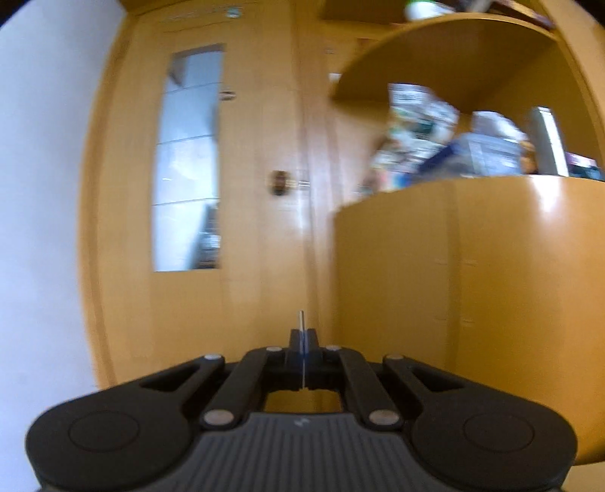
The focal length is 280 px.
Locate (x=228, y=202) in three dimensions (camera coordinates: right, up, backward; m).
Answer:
(-0.246, 0.218, -0.908)

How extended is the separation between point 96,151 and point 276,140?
0.755 meters

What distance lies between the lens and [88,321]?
88.1cm

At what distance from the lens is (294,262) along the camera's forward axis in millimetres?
921

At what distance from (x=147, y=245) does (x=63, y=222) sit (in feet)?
1.297

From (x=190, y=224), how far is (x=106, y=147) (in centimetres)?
53.1

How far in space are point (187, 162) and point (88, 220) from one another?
0.477m

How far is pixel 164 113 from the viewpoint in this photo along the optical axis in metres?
0.878

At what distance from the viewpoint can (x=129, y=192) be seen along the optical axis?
0.891 metres

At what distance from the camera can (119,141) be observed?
0.870 meters

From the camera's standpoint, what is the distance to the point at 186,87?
2.871ft

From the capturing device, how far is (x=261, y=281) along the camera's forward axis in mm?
922

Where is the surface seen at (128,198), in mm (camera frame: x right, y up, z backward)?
(-646, 256, -892)

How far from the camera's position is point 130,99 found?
0.857 m

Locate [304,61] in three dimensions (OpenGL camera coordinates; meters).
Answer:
(0.008, 0.799, -0.887)

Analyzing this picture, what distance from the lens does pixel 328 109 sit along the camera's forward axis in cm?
88.7

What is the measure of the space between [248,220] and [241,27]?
881mm

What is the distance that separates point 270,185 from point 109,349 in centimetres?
90.0
